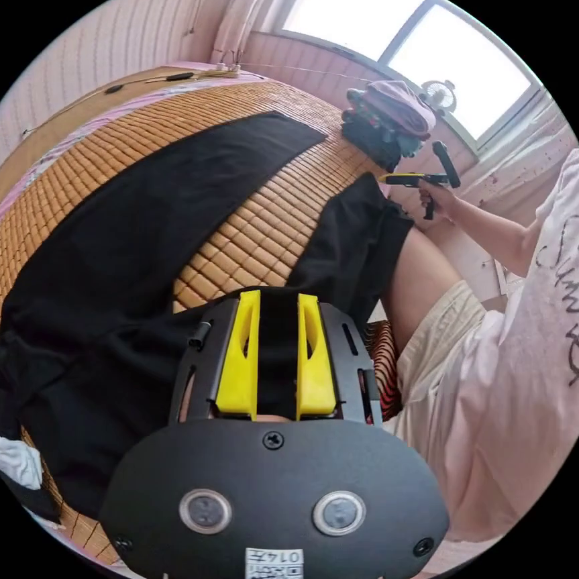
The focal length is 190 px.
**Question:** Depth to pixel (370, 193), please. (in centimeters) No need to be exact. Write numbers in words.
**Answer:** thirty-eight centimetres

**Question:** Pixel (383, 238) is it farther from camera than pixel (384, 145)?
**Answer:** no

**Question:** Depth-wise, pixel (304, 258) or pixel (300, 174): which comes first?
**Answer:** pixel (304, 258)

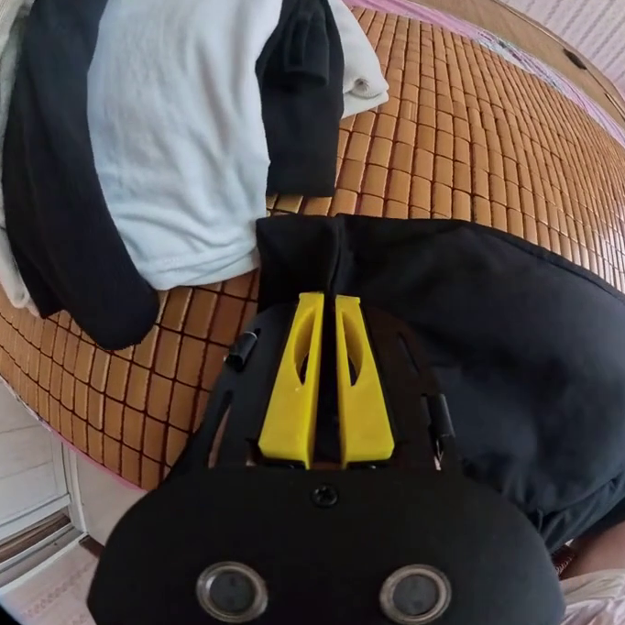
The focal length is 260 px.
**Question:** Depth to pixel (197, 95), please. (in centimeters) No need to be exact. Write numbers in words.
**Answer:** nine centimetres

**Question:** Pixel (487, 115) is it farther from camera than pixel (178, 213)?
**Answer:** yes

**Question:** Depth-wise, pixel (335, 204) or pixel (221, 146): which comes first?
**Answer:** pixel (221, 146)

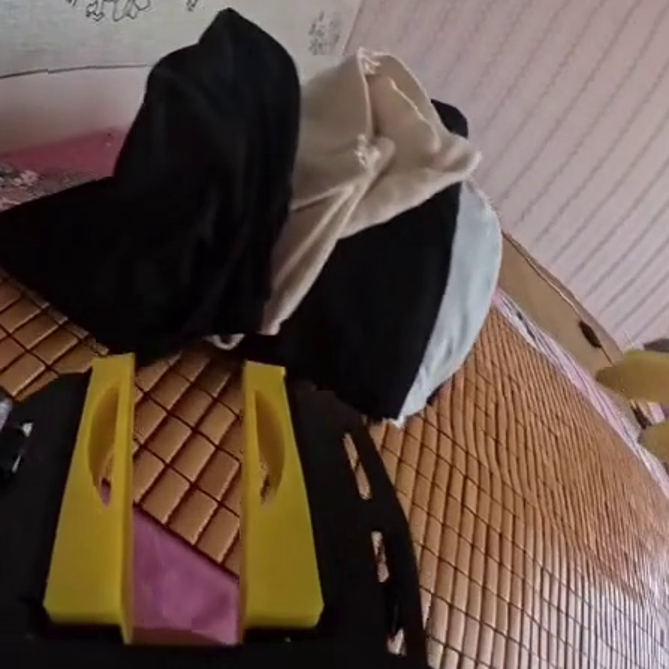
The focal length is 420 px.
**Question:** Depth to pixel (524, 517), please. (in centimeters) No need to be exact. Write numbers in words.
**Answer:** fifty-seven centimetres

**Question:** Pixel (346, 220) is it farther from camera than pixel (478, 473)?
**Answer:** no

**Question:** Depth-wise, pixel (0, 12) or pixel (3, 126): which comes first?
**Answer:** pixel (0, 12)

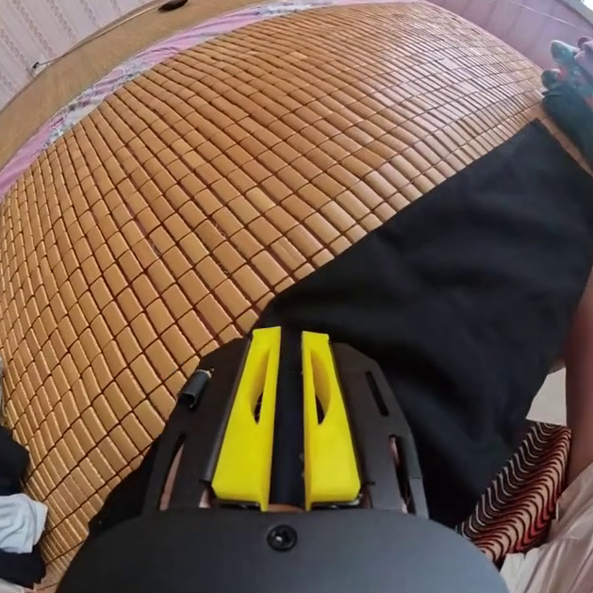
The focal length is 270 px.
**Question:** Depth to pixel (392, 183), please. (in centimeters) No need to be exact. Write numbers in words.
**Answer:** twenty-nine centimetres

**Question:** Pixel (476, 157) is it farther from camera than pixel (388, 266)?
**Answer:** yes

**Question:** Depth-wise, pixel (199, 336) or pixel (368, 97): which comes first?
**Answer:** pixel (199, 336)

